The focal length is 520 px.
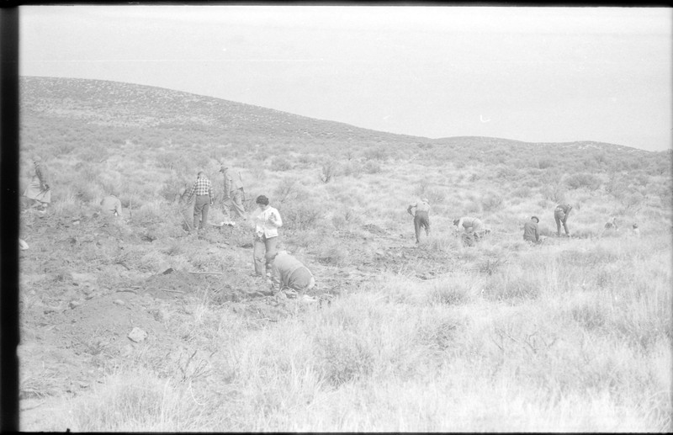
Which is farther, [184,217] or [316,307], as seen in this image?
[184,217]

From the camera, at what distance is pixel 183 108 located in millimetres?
65188

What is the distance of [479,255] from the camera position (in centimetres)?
1277

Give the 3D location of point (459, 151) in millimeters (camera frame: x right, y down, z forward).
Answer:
(11401, -6148, 48156)

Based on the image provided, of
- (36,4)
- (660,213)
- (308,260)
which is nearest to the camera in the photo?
(36,4)

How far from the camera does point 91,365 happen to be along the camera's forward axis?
5.78 meters

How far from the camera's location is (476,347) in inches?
206

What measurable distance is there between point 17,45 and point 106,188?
14.5m

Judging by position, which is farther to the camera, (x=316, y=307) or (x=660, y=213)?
(x=660, y=213)

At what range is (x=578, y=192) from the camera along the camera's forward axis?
983 inches

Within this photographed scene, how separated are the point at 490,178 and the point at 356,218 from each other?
15.2m

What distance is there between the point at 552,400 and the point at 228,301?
5.51 metres

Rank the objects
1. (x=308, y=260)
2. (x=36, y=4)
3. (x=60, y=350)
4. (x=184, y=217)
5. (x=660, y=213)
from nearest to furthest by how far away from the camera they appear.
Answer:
(x=36, y=4), (x=60, y=350), (x=308, y=260), (x=184, y=217), (x=660, y=213)

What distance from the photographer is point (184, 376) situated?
4.85m

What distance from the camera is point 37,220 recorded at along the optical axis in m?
13.1

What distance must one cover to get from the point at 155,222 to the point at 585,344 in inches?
449

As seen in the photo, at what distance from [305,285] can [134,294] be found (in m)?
2.59

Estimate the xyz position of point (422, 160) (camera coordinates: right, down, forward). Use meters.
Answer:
(6.58, -4.37, 39.75)

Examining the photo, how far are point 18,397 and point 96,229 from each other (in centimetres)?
856

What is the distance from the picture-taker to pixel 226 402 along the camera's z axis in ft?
14.7

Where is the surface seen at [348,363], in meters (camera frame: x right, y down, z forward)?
(0.12, 1.38, 4.93)

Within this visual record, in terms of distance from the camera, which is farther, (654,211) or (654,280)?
(654,211)

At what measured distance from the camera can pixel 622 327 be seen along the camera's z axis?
5.65 meters
